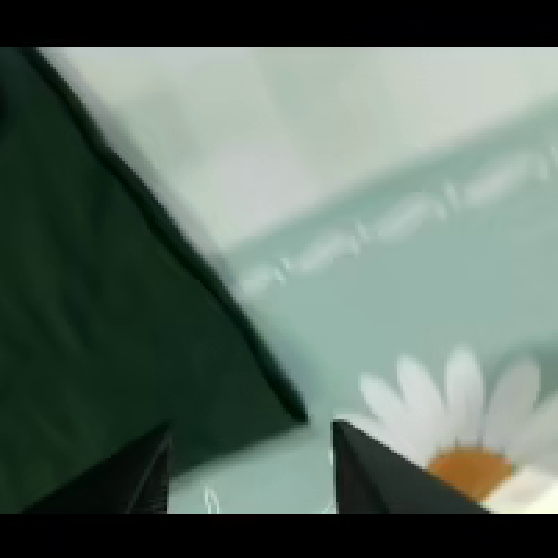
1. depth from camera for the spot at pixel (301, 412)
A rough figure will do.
30 centimeters.
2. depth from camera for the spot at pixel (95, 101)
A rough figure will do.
31 centimeters.
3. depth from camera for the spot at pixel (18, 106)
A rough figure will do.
32 centimeters.
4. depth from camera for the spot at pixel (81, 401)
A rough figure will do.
36 centimeters.
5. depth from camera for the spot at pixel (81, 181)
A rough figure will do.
32 centimeters.
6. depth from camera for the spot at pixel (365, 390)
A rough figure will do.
28 centimeters.
